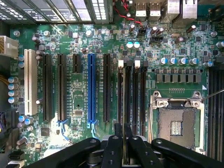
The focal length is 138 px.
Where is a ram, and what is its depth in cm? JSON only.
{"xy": [124, 105], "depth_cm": 18.7}
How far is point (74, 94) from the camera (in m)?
0.191
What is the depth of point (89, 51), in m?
0.189
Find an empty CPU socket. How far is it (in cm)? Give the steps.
Location: (176, 122)
Edges: (158, 124), (193, 128)
Apparent size = √((193 − 158)² + (128 − 124)²) = 35 px
True size ≈ 5.0 cm
Depth = focal length × true size / apparent size = 138 × 5.0 / 35 = 19.7 cm
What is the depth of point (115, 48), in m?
0.188
